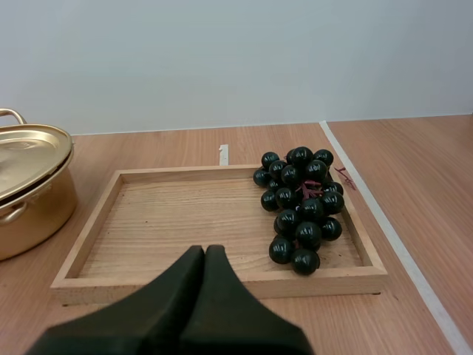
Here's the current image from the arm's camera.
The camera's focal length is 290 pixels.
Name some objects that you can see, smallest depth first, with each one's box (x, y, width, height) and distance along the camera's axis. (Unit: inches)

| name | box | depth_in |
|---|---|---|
| gold metal pot | [0, 109, 77, 151] | 10.0 |
| dark grape bunch | [253, 146, 91, 129] | 10.9 |
| gold pot lid | [0, 109, 72, 92] | 11.5 |
| wooden tray | [52, 165, 335, 140] | 11.6 |

